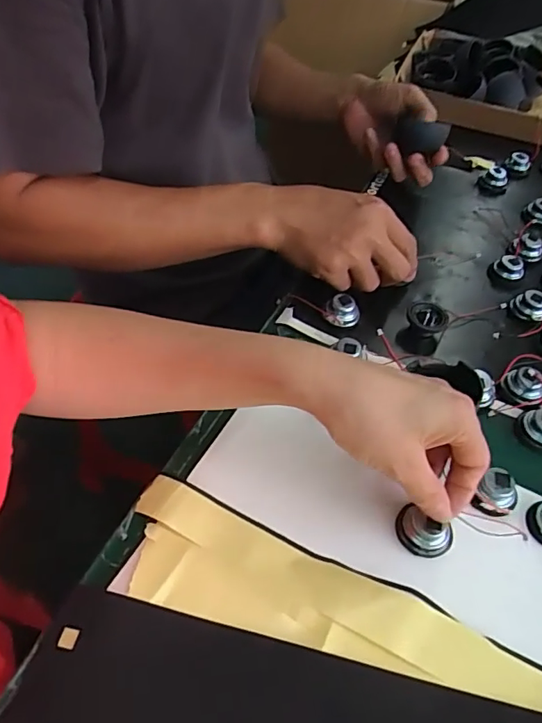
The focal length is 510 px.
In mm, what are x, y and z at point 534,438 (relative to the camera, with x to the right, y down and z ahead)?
(209, 61, 406)

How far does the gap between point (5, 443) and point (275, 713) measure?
21.0 cm

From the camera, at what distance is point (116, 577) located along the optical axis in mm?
312

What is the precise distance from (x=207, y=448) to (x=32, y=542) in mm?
847

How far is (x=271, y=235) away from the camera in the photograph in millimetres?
456

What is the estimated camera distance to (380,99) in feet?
1.996

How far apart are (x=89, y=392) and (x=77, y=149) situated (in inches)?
8.96

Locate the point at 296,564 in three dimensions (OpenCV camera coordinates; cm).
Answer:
(1.6, 13.0, 32.7)

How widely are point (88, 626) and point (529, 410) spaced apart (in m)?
0.357

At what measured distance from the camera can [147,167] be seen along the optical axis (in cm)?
55.3

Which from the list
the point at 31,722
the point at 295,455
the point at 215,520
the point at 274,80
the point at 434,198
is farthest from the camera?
the point at 274,80

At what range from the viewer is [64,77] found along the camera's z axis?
401 millimetres

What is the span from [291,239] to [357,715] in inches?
13.70

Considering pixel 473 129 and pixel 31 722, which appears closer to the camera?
pixel 31 722

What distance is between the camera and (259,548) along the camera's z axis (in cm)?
33.1

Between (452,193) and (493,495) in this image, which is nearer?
(493,495)

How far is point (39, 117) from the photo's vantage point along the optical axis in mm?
410

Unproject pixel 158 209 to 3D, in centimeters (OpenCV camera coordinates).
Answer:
(-9.8, -13.2, 44.4)

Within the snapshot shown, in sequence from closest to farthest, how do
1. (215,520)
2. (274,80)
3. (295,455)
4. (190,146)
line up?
(215,520) → (295,455) → (190,146) → (274,80)

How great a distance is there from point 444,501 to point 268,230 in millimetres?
268

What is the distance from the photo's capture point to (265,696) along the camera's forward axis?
0.278 metres

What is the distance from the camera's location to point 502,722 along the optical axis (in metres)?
0.279

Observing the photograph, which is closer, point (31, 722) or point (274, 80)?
point (31, 722)
